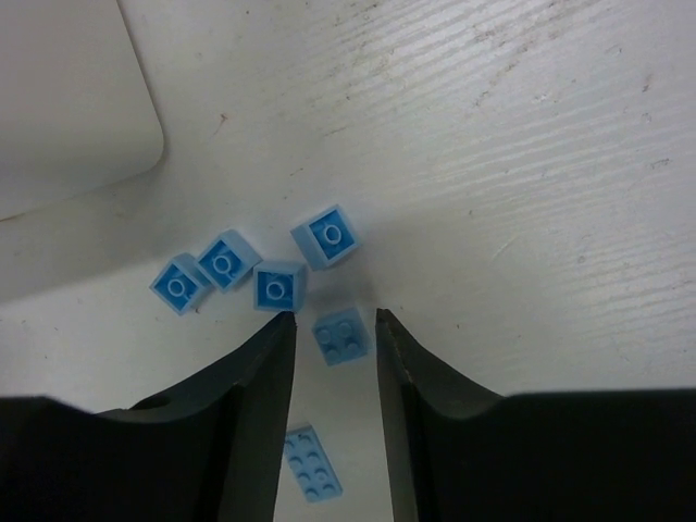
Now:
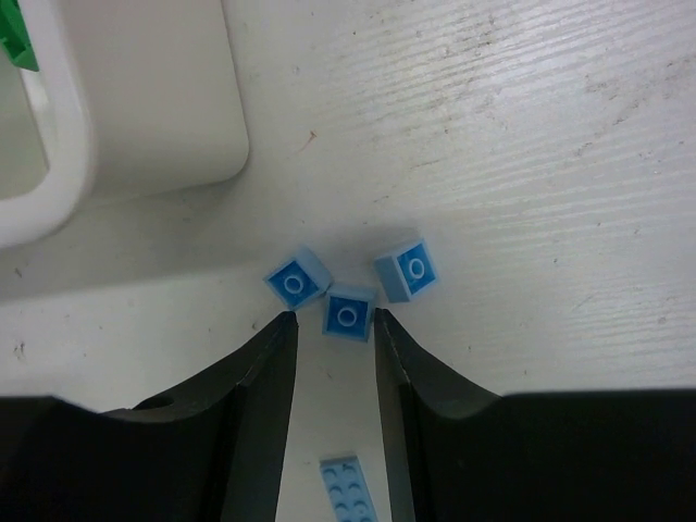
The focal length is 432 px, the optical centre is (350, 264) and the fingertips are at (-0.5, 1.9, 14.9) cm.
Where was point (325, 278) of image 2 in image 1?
[252, 255]
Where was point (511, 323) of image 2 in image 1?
[434, 278]
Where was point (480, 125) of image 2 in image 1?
[379, 88]
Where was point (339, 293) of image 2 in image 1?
[266, 268]
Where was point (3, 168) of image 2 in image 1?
out of view
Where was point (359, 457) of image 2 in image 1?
[314, 426]
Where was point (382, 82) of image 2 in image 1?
[280, 57]
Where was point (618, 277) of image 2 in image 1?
[532, 222]
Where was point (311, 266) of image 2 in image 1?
[238, 245]
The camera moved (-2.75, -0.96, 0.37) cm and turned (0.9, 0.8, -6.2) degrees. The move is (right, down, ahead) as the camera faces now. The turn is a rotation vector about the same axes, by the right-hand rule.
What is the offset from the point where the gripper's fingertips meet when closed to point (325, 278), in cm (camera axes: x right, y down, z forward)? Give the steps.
In image 1: (252, 255)
Lens distortion: small
Corrected for the turn = (252, 255) rotated by (-0.9, -0.8, 6.2) degrees = (247, 251)
Parallax in x = 247 − 325 = -78 px
Pixels from centre = 247 − 350 = -103 px
Depth = (focal length × move right − pixels from centre × move ahead) / parallax = (432 × (-2.75) − (-103) × 0.37) / (-78) = (-1188 − (-38.11)) / (-78) = -1149.89 / (-78) = 14.7 cm
Right of the camera = (x − centre x) × depth / focal length = (325 − 350) × 14.7 / 432 = -0.9 cm
Down from the camera = (y − centre y) × depth / focal length = (278 − 264) × 14.7 / 432 = 0.5 cm
Offset = (right, down, depth) − fingertips = (-0.9, 0.5, 14.7) − (-0.5, 1.9, 14.9) = (-0.4, -1.4, -0.2) cm
Between the fingers? maybe
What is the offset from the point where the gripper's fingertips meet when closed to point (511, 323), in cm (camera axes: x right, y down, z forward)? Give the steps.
In image 1: (434, 278)
Lens distortion: small
Corrected for the turn = (434, 278) rotated by (-0.9, -0.8, 6.2) degrees = (425, 293)
Parallax in x = 425 − 511 = -86 px
Pixels from centre = 425 − 350 = 75 px
Depth = (focal length × move right − pixels from centre × move ahead) / parallax = (432 × (-2.75) − 75 × 0.37) / (-86) = (-1188 − 27.75) / (-86) = -1215.75 / (-86) = 14.1 cm
Right of the camera = (x − centre x) × depth / focal length = (511 − 350) × 14.1 / 432 = 5.3 cm
Down from the camera = (y − centre y) × depth / focal length = (323 − 264) × 14.1 / 432 = 1.9 cm
Offset = (right, down, depth) − fingertips = (5.3, 1.9, 14.1) − (-0.5, 1.9, 14.9) = (5.8, 0.0, -0.8) cm
Between the fingers? no
